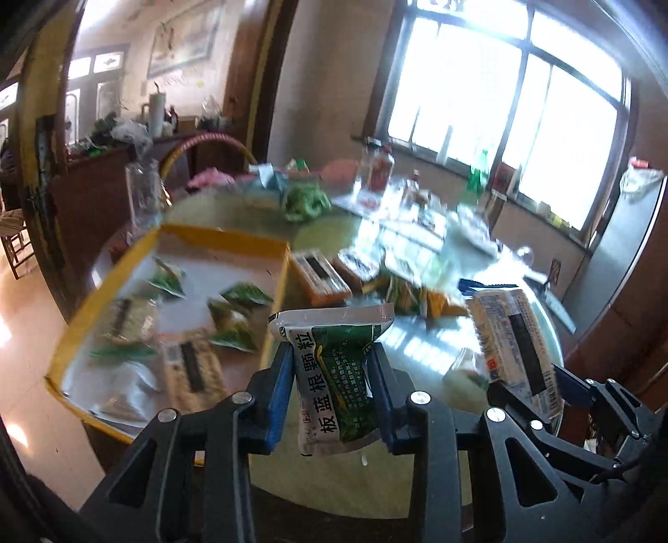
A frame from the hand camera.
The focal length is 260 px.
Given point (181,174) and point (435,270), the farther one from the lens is point (181,174).
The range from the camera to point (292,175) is 792 mm.
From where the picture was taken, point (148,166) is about 396 mm away.
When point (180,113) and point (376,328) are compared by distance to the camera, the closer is point (376,328).
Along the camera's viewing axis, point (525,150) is 1142 mm out.
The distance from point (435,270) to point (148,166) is 646 mm.
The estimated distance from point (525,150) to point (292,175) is 1510 mm.
